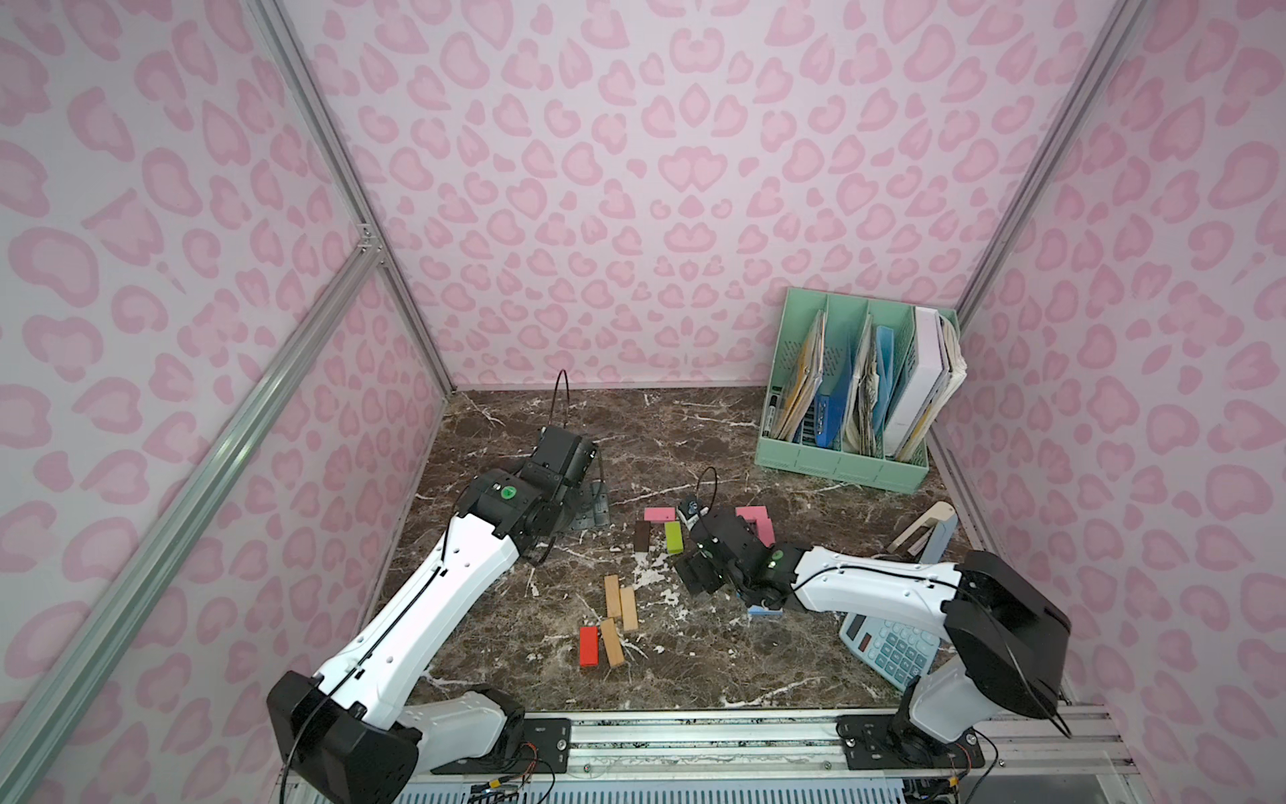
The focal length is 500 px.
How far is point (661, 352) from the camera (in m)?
1.207
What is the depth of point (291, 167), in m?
0.769
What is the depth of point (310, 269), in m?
0.816
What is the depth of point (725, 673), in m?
0.819
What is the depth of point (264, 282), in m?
0.725
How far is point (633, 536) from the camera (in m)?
0.971
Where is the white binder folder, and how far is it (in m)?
(932, 380), 0.906 m
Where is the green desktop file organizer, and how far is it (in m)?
(855, 388), 0.932 m
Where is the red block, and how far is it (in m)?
(589, 638), 0.853 m
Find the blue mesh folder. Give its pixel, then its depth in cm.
(829, 412), 117.2 cm
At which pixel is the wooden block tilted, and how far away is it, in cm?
(627, 597), 89.4 cm
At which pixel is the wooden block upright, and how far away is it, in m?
(611, 584), 0.906 m
